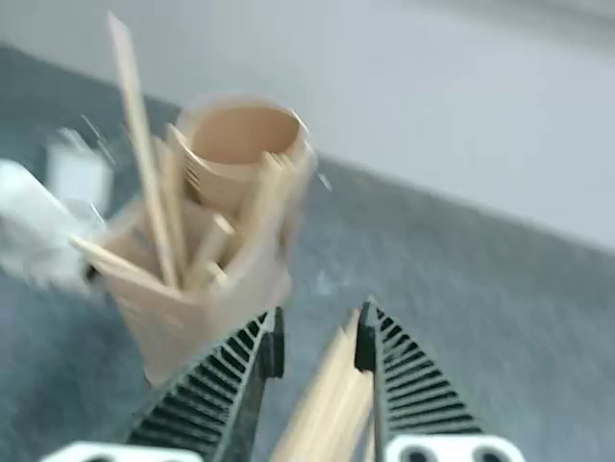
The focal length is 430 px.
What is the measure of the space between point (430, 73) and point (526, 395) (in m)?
0.304

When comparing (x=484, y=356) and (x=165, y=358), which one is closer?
(x=165, y=358)

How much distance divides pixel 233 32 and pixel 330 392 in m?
0.386

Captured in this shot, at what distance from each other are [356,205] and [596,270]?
0.862ft

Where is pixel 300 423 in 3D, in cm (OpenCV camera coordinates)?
(-1.3, 14.0, 31.7)

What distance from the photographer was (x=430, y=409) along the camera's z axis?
86mm

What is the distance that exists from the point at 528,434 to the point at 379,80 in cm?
35.0

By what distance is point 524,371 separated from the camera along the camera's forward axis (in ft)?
1.221

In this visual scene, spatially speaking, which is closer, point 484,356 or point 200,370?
point 200,370

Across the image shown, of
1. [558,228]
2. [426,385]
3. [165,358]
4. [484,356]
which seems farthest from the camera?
[558,228]

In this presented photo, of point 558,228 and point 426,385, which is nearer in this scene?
point 426,385

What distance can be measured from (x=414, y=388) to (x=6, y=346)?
0.352 meters

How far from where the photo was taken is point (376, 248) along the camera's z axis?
44.2 cm

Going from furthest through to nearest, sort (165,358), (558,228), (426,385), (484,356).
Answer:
(558,228) → (484,356) → (165,358) → (426,385)

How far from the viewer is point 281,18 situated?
0.448 meters

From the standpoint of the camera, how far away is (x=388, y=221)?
1.542 ft

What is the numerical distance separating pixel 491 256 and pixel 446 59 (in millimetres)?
203

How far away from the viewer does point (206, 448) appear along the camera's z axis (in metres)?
0.078

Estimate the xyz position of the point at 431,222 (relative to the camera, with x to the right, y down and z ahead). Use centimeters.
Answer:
(12.5, -0.9, 47.7)

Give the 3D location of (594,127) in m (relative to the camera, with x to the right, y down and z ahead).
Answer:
(0.258, -0.097, 0.406)

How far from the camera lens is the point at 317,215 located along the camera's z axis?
463mm

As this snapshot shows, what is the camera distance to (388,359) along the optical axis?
0.330 feet

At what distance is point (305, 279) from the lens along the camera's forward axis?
0.405 meters
